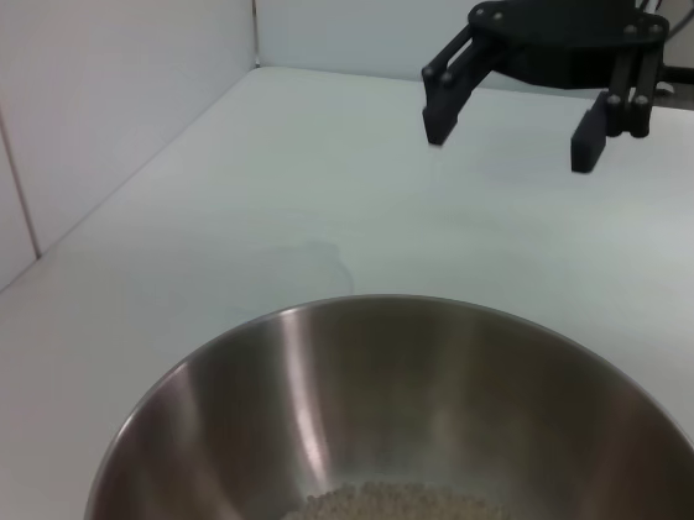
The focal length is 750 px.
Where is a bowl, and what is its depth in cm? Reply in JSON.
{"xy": [401, 436], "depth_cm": 36.6}
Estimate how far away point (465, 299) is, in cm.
49.6
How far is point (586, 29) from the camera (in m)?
0.337
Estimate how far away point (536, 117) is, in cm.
71.5
